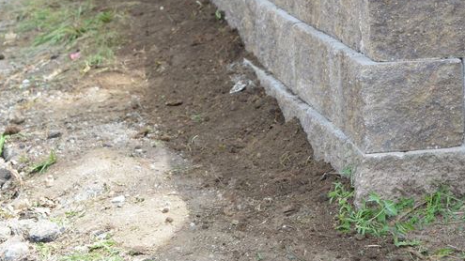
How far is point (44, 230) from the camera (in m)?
3.709
